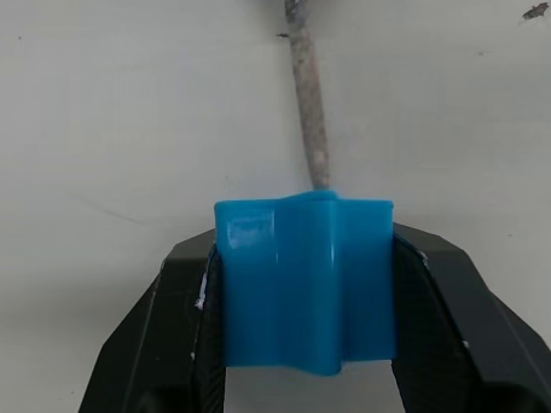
how far between the point at 114,352 and the point at 384,310
Use inches. Format: JSON
Answer: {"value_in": 1.7}
What is the distance between the camera and the point at 253,330 in inches? Format: JSON
Answer: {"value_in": 3.2}
How far away from the viewer does the point at 114,352 sit in inches? Format: JSON
Answer: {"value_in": 2.5}
Which is farther away in this picture, the point at 384,310 or the point at 485,7? Format: JSON
Answer: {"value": "point at 485,7"}
how far away is the point at 338,97 from the point at 151,216
Use inches. Format: JSON
Answer: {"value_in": 1.9}
Please estimate how far the point at 209,164 lies from the point at 253,330. Use inches. Format: JSON
Answer: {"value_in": 1.6}
